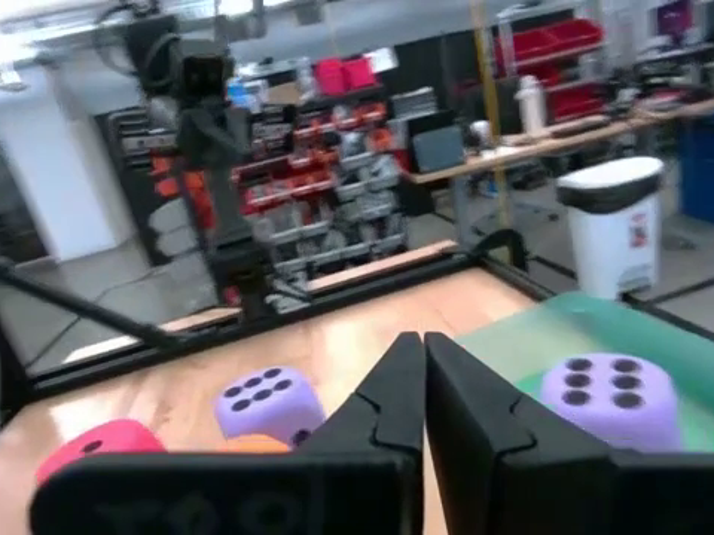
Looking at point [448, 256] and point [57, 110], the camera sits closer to point [448, 256].
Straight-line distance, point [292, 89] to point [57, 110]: 3.90 m.
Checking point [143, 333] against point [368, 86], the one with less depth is point [143, 333].
